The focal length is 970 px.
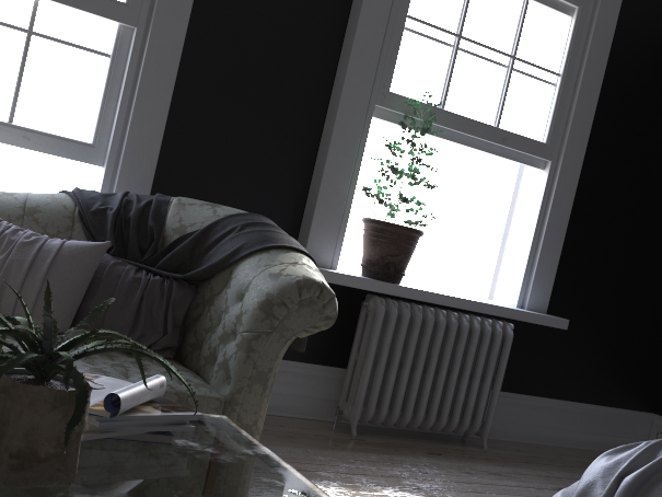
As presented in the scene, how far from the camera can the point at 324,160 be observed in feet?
18.3

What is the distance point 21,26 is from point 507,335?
3242 millimetres

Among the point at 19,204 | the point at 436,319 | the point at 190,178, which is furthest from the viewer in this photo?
the point at 436,319

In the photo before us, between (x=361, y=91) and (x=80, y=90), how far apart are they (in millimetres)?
1533

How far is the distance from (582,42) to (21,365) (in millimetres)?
5154

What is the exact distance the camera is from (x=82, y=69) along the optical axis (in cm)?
502

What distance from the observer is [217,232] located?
4.37 metres

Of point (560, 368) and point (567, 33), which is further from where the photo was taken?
point (560, 368)

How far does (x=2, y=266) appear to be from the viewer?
403cm

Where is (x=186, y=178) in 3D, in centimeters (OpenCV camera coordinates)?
(-77, -37, 535)

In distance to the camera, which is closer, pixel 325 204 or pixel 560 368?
pixel 325 204

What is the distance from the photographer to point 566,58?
6.24 metres

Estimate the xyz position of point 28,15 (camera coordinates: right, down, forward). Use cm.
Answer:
(-145, -112, 488)

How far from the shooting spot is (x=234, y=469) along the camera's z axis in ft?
7.43

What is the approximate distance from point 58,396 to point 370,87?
4.02m

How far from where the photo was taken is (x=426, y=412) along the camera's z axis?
5875 mm

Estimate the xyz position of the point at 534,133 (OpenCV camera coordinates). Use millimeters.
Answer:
(1319, -750, 6232)

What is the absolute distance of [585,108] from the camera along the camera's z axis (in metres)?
6.32

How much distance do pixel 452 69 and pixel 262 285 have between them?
2.53 m

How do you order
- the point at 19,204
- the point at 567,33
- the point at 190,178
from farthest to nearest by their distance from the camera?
the point at 567,33, the point at 190,178, the point at 19,204

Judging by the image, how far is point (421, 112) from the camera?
5813 millimetres

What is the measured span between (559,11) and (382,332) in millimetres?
2391

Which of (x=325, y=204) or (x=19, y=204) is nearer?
(x=19, y=204)
